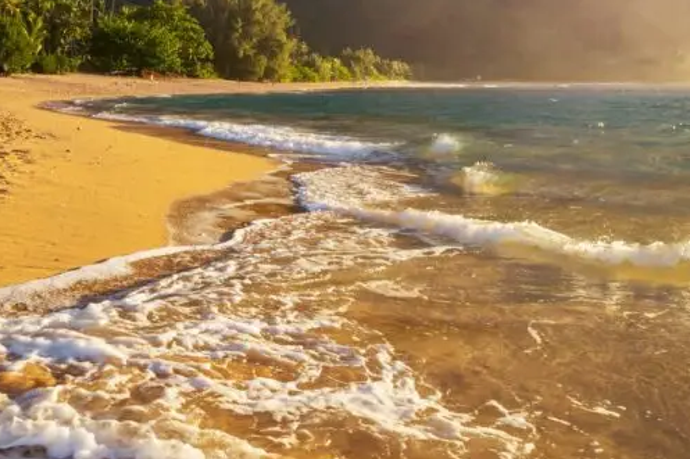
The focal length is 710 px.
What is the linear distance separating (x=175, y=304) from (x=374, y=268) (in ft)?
7.93

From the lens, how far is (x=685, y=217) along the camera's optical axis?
38.8 feet

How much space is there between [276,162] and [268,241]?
799cm

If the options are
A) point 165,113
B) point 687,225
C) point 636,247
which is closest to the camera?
point 636,247

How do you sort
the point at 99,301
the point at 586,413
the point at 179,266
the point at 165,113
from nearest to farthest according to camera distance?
the point at 586,413, the point at 99,301, the point at 179,266, the point at 165,113

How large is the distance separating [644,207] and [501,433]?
897cm

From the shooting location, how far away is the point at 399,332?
601 cm

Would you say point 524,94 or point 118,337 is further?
point 524,94

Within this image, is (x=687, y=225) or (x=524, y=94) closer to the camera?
(x=687, y=225)

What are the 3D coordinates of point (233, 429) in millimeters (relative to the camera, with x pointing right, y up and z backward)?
(-667, -1110, -4141)

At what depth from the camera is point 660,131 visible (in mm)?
28396

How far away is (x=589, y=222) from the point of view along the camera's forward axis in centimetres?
1106

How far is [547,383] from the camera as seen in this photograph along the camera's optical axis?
536 centimetres

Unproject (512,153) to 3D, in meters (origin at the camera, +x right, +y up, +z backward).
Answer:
(4.18, 2.12, -19.79)

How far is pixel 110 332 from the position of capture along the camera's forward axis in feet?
17.2

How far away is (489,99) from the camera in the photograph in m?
60.4

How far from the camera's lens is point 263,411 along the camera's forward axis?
441 centimetres

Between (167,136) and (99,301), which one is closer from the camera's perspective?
(99,301)

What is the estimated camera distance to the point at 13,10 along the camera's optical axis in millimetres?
59763

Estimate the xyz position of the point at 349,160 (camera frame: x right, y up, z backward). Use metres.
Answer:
(-0.04, 1.73, -17.41)

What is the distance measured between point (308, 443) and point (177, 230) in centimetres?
534

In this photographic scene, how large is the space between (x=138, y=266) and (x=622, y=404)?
14.3ft

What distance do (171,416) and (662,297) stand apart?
5.27 metres
